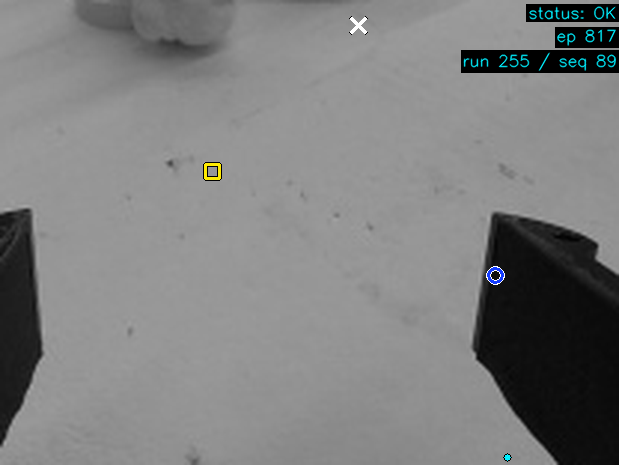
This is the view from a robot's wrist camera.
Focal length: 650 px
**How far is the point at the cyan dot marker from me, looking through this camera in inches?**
8.1 inches

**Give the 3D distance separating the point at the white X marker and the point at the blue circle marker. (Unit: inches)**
11.6 inches

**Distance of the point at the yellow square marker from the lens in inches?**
10.9 inches

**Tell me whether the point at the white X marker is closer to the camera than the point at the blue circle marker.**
no

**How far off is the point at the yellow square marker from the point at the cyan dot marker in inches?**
6.0 inches

